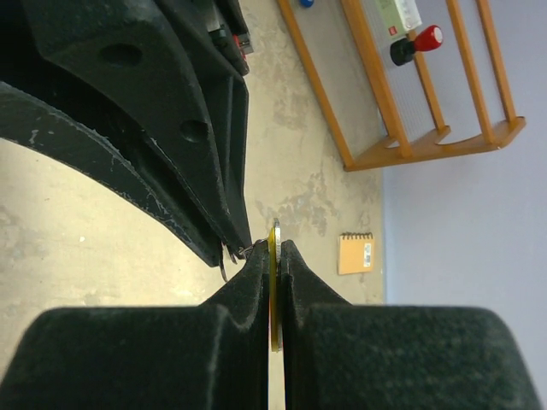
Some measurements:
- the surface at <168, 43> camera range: 0.066 meters
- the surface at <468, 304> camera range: 0.661 meters
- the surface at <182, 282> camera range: 0.510 meters
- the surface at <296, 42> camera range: 0.628 meters
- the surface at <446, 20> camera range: 0.618 meters
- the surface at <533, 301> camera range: 0.574 meters
